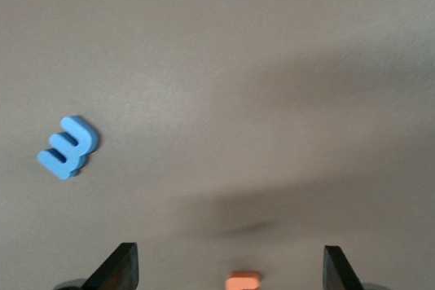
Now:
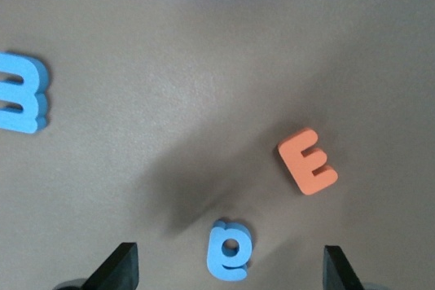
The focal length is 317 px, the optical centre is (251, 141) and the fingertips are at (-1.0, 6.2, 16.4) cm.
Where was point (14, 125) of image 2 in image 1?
[53, 167]
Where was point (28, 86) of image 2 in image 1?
[78, 149]
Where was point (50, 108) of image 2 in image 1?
[85, 165]
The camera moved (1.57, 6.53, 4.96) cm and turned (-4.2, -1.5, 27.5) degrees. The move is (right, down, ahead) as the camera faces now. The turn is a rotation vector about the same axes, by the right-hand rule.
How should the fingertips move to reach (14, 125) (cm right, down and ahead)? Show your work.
Same point in image 1: (53, 167)
Lens distortion: small
Corrected for the turn = (53, 167) rotated by (4.2, 1.5, -27.5) degrees = (94, 228)
Parallax in y = 228 - 125 = 103 px
Pixels from centre = 228 - 141 = 87 px
Depth = (focal length · move down - pixels from centre · move ahead) / parallax = (317 · 6.53 - 87 · 4.96) / 103 = (2070.01 - 431.52) / 103 = 1638.49 / 103 = 15.9 cm
Right of the camera = (x - centre x) · depth / focal length = (14 - 251) · 15.9 / 317 = -11.9 cm
Down from the camera = (y - centre y) · depth / focal length = (125 - 141) · 15.9 / 317 = -0.8 cm
From the fingertips = (right, down, depth) - fingertips = (-11.9, -0.8, 15.9) - (-1.0, 6.2, 16.4) = (-10.9, -7.0, -0.5) cm
Is that point where the fingertips would close? no
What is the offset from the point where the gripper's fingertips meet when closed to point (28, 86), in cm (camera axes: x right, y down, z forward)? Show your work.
Same point in image 1: (78, 149)
Lens distortion: small
Corrected for the turn = (78, 149) rotated by (4.2, 1.5, -27.5) degrees = (107, 202)
Parallax in y = 202 - 86 = 116 px
Pixels from centre = 202 - 141 = 61 px
Depth = (focal length · move down - pixels from centre · move ahead) / parallax = (317 · 6.53 - 61 · 4.96) / 116 = (2070.01 - 302.56) / 116 = 1767.45 / 116 = 15.2 cm
Right of the camera = (x - centre x) · depth / focal length = (28 - 251) · 15.2 / 317 = -10.7 cm
Down from the camera = (y - centre y) · depth / focal length = (86 - 141) · 15.2 / 317 = -2.6 cm
From the fingertips = (right, down, depth) - fingertips = (-10.7, -2.6, 15.2) - (-1.0, 6.2, 16.4) = (-9.7, -8.8, -1.2) cm
Is that point where the fingertips would close? no
